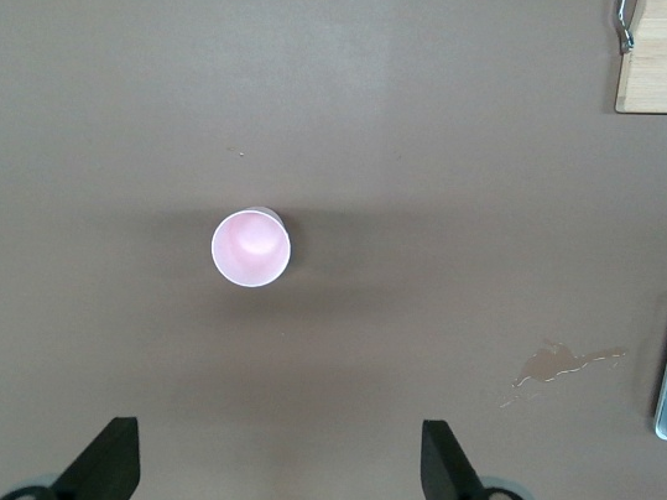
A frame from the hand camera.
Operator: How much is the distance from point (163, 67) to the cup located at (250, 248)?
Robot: Looks like 20.9 centimeters.
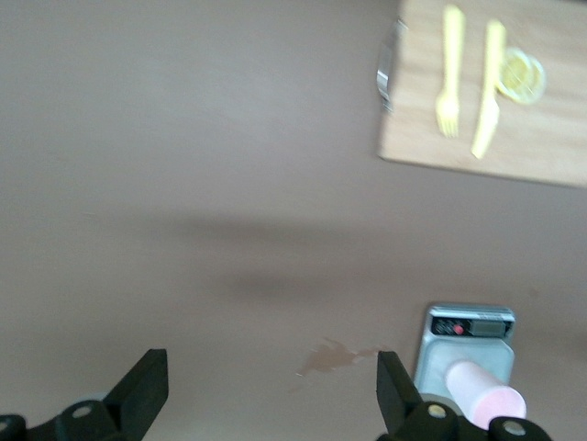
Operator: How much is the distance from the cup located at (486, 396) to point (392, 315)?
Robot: Looks like 15.5 centimeters.
